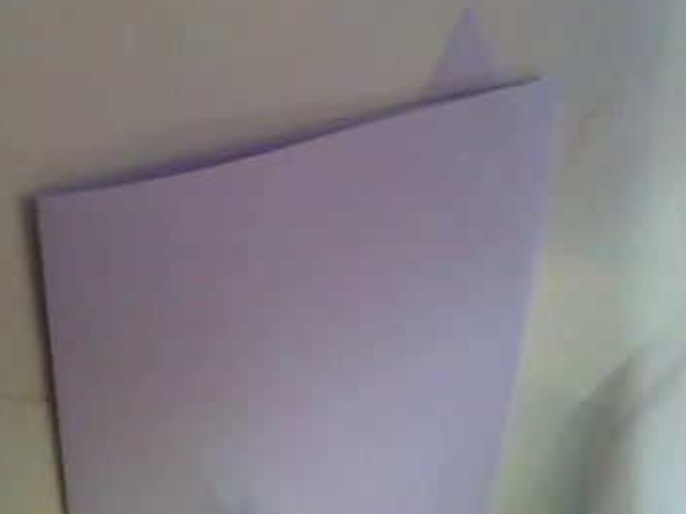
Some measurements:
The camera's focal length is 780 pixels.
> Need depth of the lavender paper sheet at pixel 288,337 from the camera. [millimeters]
93 millimeters
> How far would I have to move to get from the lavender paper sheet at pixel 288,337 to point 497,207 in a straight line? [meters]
0.053 meters
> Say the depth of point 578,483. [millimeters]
217 millimeters
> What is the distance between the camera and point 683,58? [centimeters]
19.6 centimeters
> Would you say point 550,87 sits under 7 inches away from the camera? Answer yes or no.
yes
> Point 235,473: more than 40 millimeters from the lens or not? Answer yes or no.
yes
